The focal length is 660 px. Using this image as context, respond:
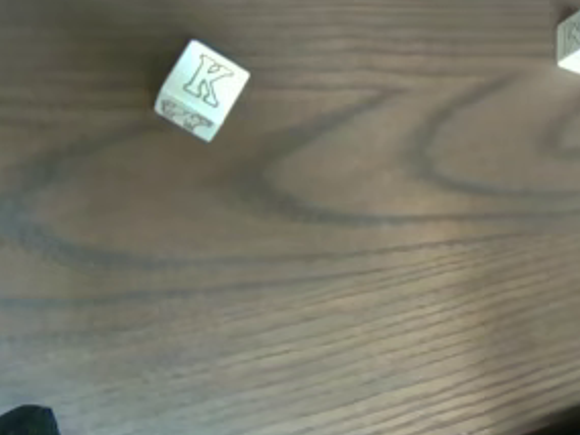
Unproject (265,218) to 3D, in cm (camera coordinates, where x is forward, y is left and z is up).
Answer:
(33.0, 1.1, 0.0)

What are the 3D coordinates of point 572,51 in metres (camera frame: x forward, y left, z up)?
(0.391, -0.175, 0.103)

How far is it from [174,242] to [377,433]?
137 millimetres

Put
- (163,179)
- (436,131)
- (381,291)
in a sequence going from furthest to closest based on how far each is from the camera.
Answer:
(436,131) > (381,291) > (163,179)

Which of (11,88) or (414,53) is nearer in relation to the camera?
(11,88)

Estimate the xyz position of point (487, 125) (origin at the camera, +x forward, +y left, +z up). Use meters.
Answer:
(0.379, -0.117, 0.054)

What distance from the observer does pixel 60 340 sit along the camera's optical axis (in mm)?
294

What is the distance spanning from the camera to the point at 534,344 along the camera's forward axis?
362 millimetres

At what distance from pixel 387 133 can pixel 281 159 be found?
0.063 metres

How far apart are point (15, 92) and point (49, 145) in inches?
1.10

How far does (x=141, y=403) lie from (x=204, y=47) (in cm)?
16.1

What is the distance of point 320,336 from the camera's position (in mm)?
327

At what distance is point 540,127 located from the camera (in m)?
0.390

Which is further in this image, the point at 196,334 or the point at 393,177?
the point at 393,177

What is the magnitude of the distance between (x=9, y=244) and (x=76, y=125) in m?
0.061

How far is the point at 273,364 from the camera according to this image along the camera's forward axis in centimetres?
31.8

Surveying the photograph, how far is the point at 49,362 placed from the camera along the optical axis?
0.956ft

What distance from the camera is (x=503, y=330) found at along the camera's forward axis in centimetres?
35.8

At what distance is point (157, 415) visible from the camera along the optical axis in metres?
0.299

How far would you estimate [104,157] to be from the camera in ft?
1.028

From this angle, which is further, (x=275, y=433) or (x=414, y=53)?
(x=414, y=53)

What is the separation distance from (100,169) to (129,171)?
0.49 inches

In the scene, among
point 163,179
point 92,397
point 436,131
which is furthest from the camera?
point 436,131
